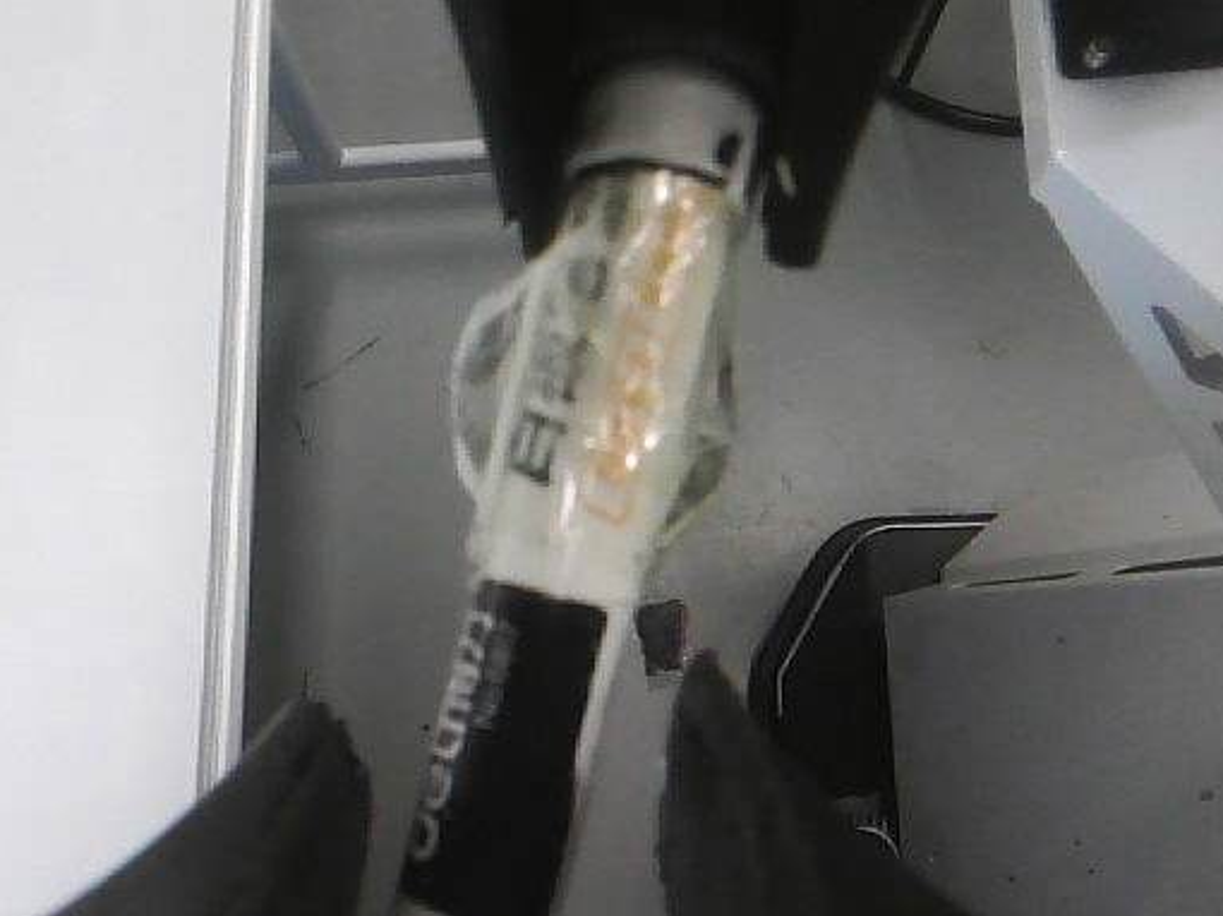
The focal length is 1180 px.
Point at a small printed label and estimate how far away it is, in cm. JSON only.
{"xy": [497, 799], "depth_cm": 11.2}
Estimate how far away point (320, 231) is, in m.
1.132
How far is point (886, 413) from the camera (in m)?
1.034
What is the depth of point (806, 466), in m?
1.031
